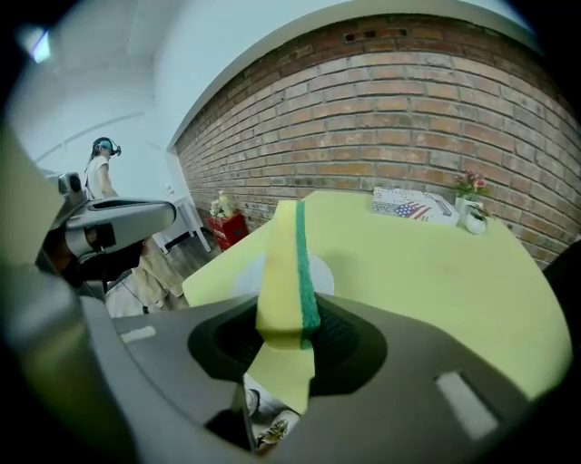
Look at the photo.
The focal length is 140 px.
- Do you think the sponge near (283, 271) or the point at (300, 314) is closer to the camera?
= point at (300, 314)
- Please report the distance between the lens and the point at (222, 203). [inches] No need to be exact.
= 39
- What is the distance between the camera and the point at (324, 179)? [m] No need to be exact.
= 0.57
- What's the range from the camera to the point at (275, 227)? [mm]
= 125
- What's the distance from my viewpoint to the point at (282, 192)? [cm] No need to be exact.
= 75
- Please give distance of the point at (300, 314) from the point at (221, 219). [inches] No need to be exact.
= 45
